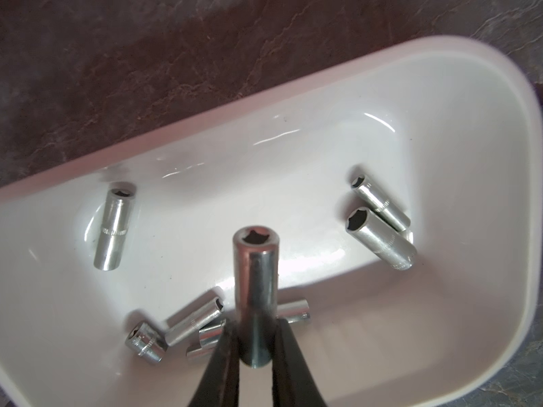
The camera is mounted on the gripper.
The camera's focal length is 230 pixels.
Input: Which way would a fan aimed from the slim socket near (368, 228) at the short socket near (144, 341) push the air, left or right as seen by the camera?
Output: left
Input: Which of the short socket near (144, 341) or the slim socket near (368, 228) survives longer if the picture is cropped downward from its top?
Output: the short socket
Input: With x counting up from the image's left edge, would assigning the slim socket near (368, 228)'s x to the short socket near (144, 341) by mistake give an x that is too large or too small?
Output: too large
